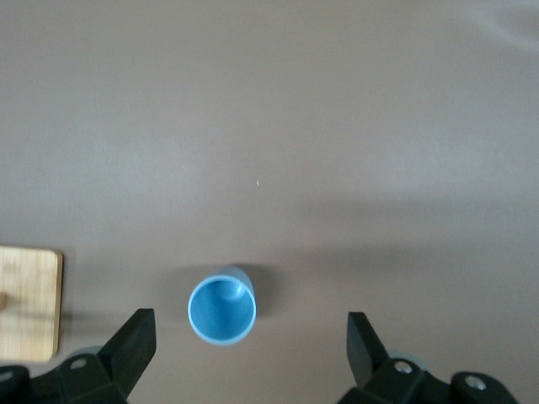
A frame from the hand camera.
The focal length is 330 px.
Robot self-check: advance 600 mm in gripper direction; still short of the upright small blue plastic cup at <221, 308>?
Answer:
no
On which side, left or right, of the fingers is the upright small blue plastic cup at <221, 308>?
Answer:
left
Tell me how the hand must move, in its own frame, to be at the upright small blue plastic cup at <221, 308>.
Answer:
left 61 mm, then down 107 mm, then forward 284 mm
